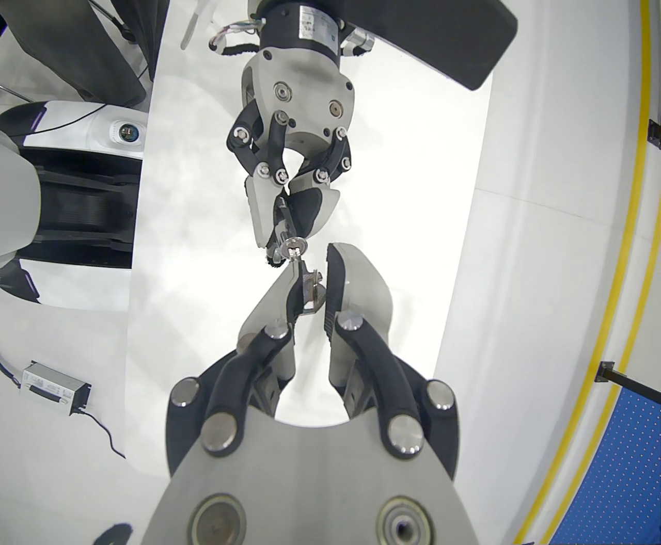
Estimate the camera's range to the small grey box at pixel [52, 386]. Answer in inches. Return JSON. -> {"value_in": 38}
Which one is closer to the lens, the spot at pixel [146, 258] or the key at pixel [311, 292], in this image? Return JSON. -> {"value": "key at pixel [311, 292]"}
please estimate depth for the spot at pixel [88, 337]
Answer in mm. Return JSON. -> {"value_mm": 1025}
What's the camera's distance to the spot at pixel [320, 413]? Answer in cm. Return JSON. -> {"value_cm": 49}
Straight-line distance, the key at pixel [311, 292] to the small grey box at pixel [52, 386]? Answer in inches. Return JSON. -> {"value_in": 58}
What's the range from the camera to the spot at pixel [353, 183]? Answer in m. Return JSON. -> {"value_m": 0.44}
